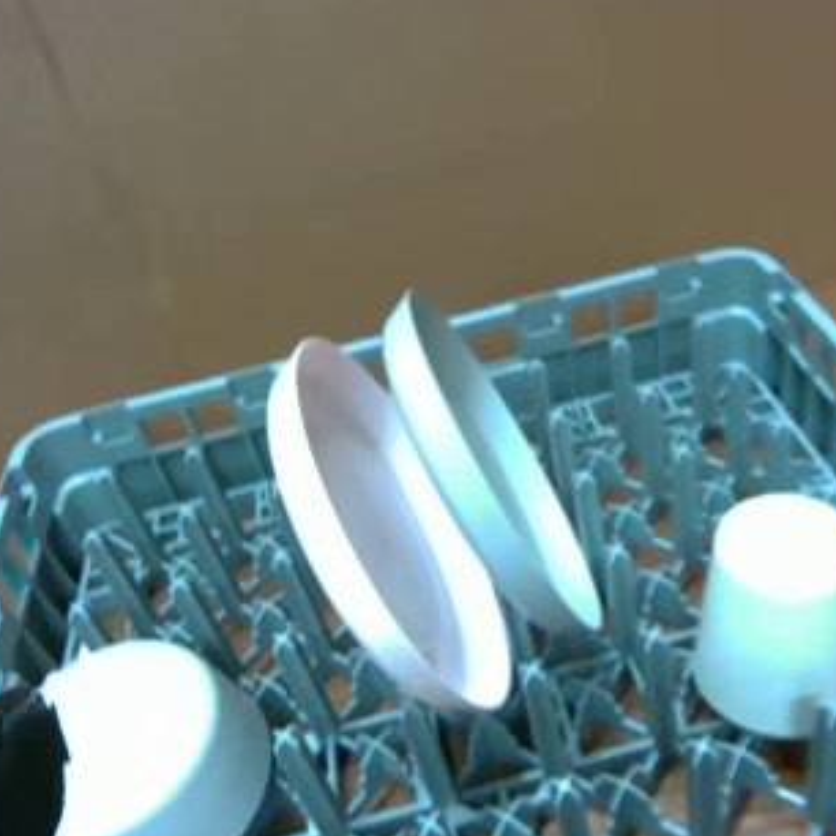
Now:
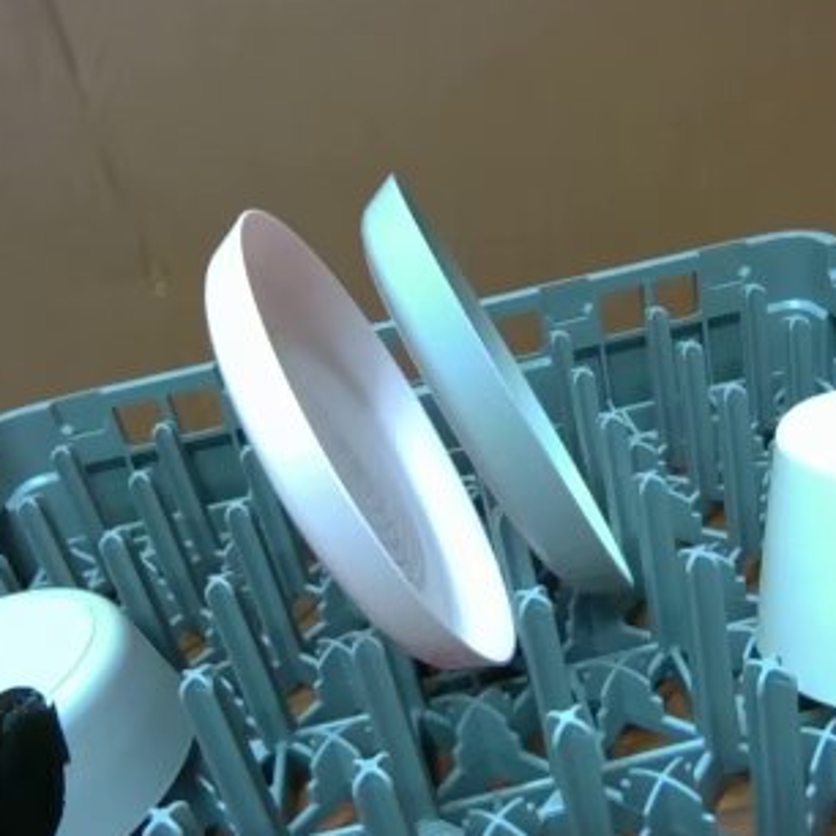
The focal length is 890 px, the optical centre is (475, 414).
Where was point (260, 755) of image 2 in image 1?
[314, 747]
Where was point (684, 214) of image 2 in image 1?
[644, 202]
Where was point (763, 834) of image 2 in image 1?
[692, 832]
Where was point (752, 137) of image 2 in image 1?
[709, 134]
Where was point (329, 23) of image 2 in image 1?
[312, 38]
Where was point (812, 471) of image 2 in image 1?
[740, 583]
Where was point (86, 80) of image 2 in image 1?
[76, 97]
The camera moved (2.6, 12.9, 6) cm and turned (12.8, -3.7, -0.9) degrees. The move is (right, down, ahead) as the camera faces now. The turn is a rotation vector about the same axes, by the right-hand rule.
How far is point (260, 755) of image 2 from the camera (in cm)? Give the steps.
Same point in image 1: (314, 747)
Lens distortion: small
With the camera's turn undone = (314, 747) rotated by (-12.8, 3.7, 0.9) degrees = (350, 991)
Parallax in y = 991 − 755 = 236 px
Pixels from centre = 991 − 414 = 577 px
Depth = (focal length × move down − pixels from centre × move ahead) ÷ parallax = (890 × 12.9 − 577 × 6) ÷ 236 = (11481 − 3462) ÷ 236 = 8019 ÷ 236 = 34.0 cm
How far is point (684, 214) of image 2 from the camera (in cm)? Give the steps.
Same point in image 1: (644, 202)
Lens distortion: small
With the camera's turn undone = (644, 202) rotated by (-12.8, 3.7, 0.9) degrees = (701, 406)
Parallax in y = 406 − 214 = 192 px
Pixels from centre = 406 − 414 = -8 px
Depth = (focal length × move down − pixels from centre × move ahead) ÷ parallax = (890 × 12.9 − (-8) × 6) ÷ 192 = (11481 − (-48)) ÷ 192 = 11529 ÷ 192 = 60.0 cm
